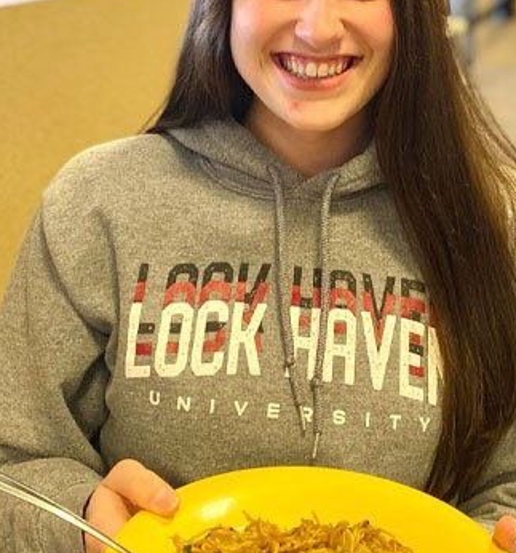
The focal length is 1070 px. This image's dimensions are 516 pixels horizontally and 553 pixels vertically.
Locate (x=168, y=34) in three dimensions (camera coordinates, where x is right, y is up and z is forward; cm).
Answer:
(-17, 47, 207)

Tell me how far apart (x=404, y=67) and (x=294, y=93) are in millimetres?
113

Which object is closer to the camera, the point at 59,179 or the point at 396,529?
the point at 396,529

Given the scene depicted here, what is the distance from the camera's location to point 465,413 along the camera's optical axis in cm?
104

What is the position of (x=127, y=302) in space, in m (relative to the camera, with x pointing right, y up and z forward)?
(-0.13, -0.03, 1.08)

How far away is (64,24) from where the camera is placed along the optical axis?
165cm

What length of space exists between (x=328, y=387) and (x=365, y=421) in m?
0.05

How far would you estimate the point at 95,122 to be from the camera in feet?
5.84

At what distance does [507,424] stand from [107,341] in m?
0.41

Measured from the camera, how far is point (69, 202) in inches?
43.6

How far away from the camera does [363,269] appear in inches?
42.9

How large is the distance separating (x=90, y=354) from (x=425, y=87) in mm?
430

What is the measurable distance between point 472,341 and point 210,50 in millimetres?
403

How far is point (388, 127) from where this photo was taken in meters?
1.09

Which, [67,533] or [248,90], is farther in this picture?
[248,90]

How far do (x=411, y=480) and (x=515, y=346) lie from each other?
0.17m

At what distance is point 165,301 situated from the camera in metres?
1.07

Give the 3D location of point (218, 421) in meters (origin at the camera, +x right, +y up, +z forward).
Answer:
(-0.04, -0.14, 1.05)

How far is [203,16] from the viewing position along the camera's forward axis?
3.64ft

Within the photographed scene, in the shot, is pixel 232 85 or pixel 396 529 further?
pixel 232 85

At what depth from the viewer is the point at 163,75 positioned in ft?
6.76
